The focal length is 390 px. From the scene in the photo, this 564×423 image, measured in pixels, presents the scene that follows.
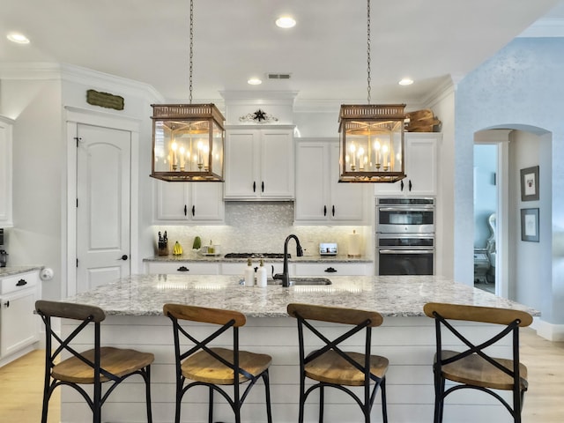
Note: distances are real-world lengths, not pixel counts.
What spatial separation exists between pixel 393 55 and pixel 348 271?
95.5 inches

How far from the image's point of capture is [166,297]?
246 cm

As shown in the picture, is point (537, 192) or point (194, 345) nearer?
point (194, 345)

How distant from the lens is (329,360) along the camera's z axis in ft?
6.84

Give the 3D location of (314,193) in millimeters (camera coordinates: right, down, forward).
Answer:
(409, -230, 4926)

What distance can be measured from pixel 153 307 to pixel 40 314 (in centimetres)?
58

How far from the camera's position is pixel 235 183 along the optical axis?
16.1 ft

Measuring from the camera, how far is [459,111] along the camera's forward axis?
436 centimetres

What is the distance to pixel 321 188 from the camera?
492cm

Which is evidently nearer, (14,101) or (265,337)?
(265,337)

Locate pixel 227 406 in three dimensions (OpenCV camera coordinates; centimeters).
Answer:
(-34, 121, 240)

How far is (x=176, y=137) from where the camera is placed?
8.19 ft

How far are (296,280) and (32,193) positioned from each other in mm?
2997

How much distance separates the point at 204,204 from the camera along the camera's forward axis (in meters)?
4.96

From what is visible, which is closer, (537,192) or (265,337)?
(265,337)

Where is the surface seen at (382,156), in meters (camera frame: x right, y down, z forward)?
(0.65, -0.36, 2.50)

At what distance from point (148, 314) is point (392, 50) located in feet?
10.1

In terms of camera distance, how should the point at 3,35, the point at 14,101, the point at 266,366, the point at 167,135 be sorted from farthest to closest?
the point at 14,101 → the point at 3,35 → the point at 167,135 → the point at 266,366

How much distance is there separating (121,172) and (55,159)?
0.67m

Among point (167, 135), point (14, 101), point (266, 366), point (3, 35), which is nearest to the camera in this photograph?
point (266, 366)

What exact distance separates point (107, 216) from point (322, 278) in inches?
104

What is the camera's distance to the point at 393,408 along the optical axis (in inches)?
94.3

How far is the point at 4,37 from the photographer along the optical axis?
340 cm
